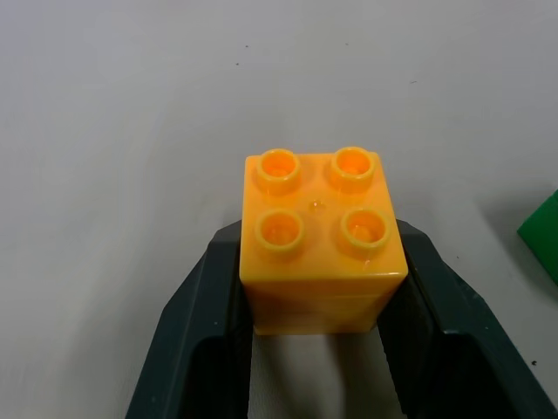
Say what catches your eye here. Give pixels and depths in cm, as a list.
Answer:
- orange-yellow cube (321,236): 6.9 cm

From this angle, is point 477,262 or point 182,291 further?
point 477,262

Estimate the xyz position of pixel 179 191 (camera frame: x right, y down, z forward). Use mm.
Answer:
(-34, -6, 116)

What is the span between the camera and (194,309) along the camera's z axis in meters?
0.060

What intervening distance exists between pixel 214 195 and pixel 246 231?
0.152 ft

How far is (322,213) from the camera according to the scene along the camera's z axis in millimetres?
73

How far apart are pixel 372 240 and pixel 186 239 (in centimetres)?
6.0

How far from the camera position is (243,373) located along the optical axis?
0.070 meters

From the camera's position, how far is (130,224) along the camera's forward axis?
109 millimetres

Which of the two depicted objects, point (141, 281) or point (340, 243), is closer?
point (340, 243)

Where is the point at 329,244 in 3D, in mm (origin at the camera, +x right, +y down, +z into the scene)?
(10, 7, 68)

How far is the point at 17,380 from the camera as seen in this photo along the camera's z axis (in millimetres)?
85

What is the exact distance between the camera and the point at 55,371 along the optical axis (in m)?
0.086

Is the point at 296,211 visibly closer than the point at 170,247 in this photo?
Yes

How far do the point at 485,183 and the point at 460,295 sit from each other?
0.068m

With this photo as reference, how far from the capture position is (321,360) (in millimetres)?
84

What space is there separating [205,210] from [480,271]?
85mm

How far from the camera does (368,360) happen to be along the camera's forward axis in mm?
83
